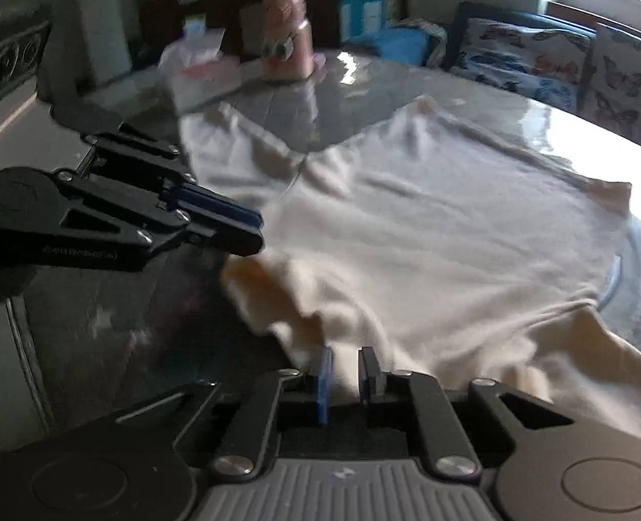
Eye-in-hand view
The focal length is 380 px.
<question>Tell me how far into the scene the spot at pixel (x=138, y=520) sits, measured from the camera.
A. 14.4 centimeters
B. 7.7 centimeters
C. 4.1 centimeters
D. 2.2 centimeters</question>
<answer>C</answer>
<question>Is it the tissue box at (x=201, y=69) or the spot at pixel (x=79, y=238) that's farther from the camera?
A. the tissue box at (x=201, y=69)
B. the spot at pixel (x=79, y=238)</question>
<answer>A</answer>
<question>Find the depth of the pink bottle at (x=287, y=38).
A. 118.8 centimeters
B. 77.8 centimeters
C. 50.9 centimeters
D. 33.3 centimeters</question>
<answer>C</answer>
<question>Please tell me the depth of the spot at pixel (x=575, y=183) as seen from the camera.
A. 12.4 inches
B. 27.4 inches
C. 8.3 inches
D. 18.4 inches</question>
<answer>A</answer>
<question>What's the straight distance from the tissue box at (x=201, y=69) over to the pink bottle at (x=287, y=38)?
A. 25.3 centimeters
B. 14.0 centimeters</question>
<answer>B</answer>
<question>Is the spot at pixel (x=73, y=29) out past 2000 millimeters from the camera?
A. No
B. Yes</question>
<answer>B</answer>
